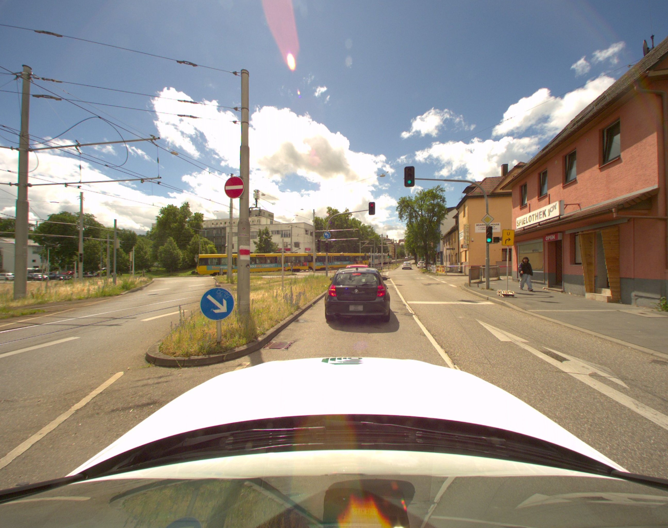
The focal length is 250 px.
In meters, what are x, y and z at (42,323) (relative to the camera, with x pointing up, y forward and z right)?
(-1.73, 7.21, -8.54)

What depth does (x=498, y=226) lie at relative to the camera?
26.8 metres

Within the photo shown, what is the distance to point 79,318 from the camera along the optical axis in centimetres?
784

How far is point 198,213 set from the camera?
78.8m

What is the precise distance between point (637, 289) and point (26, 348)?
15.5 m

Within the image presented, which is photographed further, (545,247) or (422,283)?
(422,283)

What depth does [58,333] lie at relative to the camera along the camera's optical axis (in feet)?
20.1

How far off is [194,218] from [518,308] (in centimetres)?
8553

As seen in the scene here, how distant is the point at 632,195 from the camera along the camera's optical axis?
24.4 ft

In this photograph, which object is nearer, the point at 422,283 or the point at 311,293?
the point at 311,293

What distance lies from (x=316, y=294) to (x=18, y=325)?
8.95 metres

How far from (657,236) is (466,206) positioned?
23.0 m

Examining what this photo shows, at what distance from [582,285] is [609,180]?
12.9 feet

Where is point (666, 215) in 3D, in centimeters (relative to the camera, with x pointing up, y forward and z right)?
(127, 693, 907)

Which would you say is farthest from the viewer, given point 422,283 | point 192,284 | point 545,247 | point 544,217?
point 192,284

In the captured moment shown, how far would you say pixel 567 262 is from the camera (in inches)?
431

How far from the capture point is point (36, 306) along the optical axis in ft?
33.2

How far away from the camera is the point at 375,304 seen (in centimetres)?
602

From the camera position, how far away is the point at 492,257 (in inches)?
1060

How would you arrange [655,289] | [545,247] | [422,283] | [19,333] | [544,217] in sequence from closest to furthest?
[19,333], [655,289], [544,217], [545,247], [422,283]

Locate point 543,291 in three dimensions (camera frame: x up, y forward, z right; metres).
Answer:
(-1.32, 11.39, 9.35)

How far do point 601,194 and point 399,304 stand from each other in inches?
327

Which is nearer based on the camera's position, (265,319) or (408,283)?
(265,319)
